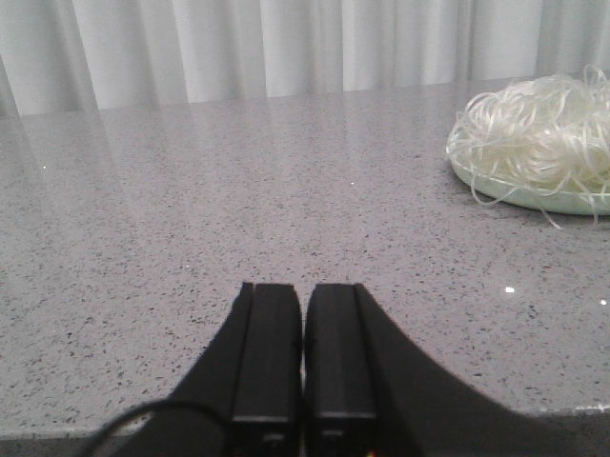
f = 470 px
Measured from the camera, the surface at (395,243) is 31 cm away.
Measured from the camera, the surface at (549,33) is 76 cm away.
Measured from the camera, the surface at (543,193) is 33 cm away.
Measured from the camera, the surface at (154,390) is 21 cm away.
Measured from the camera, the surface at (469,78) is 78 cm away.
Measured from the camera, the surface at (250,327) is 9 cm away.
